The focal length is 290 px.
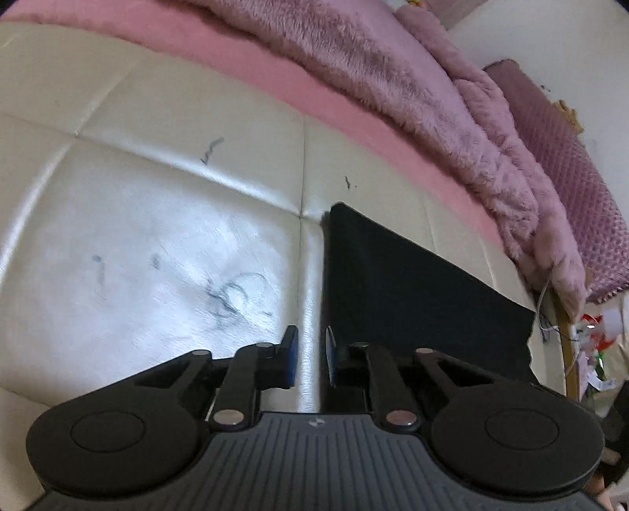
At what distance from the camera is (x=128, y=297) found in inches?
5.43

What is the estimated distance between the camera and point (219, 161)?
20.9 centimetres

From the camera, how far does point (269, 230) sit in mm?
214

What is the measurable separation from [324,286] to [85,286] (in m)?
0.166

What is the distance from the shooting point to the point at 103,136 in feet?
0.510

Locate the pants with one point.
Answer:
(413, 299)

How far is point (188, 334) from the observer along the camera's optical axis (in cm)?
15.2

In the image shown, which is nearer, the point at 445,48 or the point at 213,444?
the point at 213,444

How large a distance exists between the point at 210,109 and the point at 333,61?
0.189 m

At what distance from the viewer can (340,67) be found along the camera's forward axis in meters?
0.316

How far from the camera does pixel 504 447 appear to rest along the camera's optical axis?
0.042 m

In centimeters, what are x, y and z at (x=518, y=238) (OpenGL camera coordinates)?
(49.3, 6.0, -58.2)

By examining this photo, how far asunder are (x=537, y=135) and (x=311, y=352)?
1961mm

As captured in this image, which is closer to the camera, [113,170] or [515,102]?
[113,170]

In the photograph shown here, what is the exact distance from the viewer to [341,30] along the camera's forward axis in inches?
11.17

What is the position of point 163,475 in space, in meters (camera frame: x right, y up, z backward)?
(-0.028, -0.039, -0.038)

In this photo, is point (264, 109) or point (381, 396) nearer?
point (381, 396)

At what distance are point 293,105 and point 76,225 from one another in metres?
0.261

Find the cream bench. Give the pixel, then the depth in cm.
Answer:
[157,236], 16.1 cm
